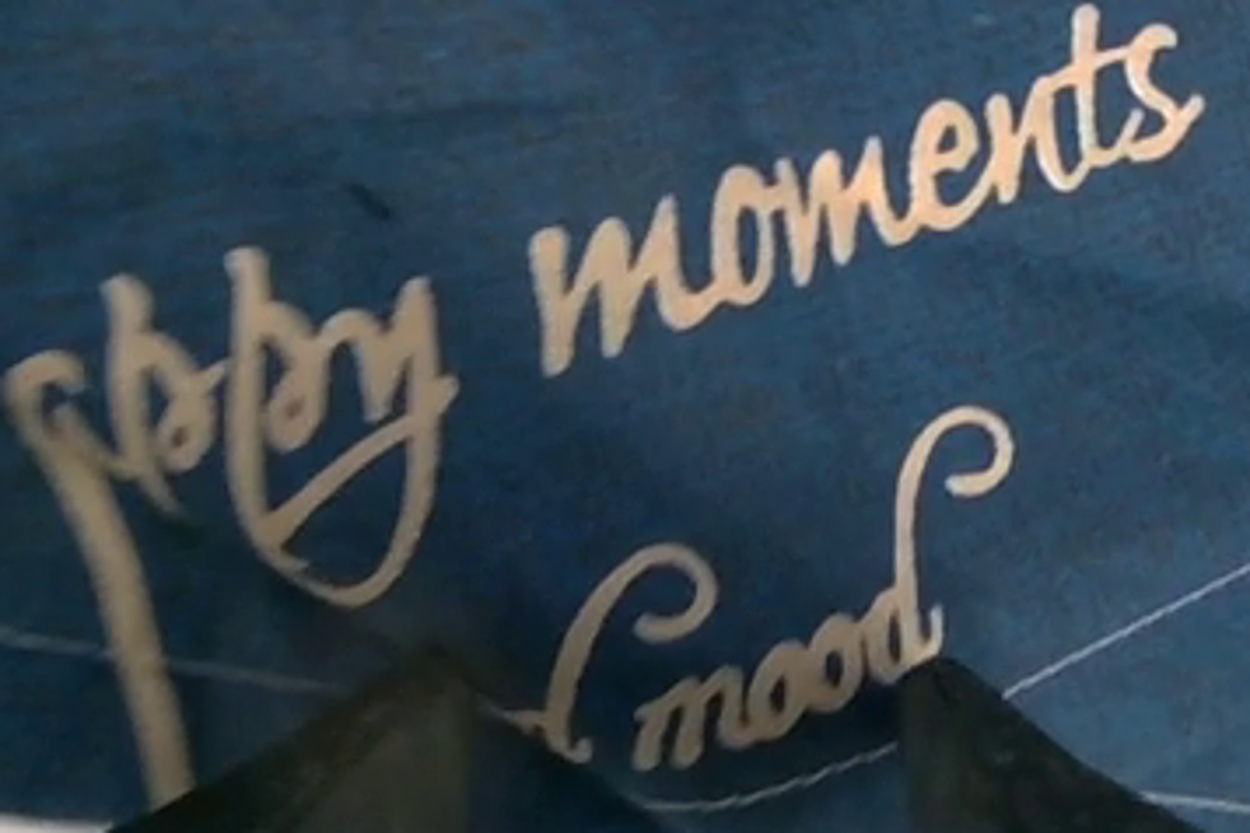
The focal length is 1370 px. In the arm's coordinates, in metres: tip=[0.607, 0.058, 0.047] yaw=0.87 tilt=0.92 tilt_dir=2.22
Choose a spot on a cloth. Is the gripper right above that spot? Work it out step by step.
Cloth: pixel (702, 197)
Where the gripper would land: (684, 680)
Error right in the image ≈ 0.002 m
Error up in the image ≈ 0.053 m
Image right, in the arm's axes = (cos(yaw), sin(yaw)) = (cos(0.87), sin(0.87)) = (0.645, 0.764)
Image up, in the arm's axes = (-sin(yaw), cos(yaw)) = (-0.764, 0.645)
Move = error right · image right + error up · image up = 0.002 · (0.645, 0.764) + 0.053 · (-0.764, 0.645) = (-0.039, 0.036) m
New position = tip + move = (0.607, 0.058) + (-0.039, 0.036) = (0.568, 0.094) m
Length of the move = √((-0.039)² + 0.036²) = 0.053 m
Lined up (within 0.02 m)? 0.053 ≥ 0.02, so no
